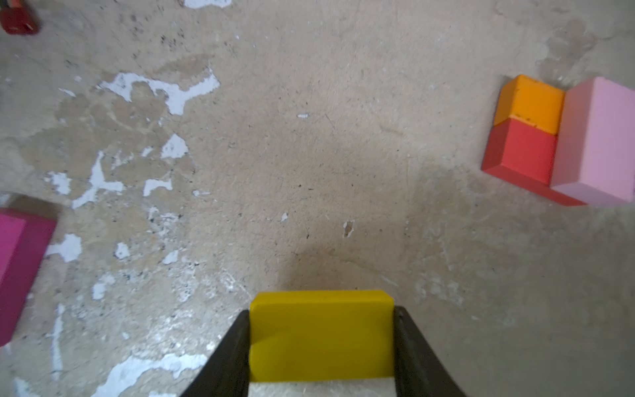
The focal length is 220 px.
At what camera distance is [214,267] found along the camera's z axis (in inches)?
4.89

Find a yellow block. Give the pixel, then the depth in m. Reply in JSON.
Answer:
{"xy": [321, 335], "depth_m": 0.084}

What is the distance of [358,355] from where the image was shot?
0.083 m

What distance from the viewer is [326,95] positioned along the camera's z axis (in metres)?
0.142

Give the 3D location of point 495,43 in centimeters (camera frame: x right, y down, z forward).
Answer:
(12.5, -10.1, 15.6)

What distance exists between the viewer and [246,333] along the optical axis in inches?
3.11

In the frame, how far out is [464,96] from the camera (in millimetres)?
148

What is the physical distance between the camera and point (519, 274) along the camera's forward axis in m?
0.134

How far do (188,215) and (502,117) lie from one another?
0.197 meters

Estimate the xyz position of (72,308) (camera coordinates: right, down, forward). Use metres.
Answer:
(-0.129, 0.055, 0.117)

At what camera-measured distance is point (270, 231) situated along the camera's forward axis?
12.9cm

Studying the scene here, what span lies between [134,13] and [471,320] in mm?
271

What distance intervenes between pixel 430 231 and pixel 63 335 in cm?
20.6

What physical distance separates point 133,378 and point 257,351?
0.092 meters

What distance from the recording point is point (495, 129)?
0.141 meters

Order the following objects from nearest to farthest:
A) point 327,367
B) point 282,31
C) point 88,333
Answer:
point 327,367 < point 88,333 < point 282,31

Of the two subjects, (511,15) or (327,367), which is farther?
(511,15)

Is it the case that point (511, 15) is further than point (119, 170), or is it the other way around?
point (511, 15)
